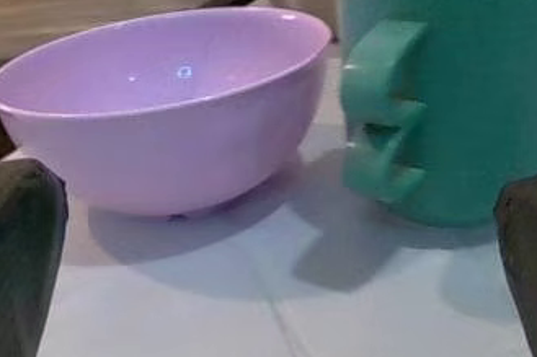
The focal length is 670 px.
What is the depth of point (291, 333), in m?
0.206
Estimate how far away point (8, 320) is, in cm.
7.7
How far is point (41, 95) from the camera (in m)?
0.292
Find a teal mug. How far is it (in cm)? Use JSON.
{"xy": [457, 25], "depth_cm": 19.1}
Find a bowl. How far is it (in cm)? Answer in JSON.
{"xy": [164, 114], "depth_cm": 21.5}
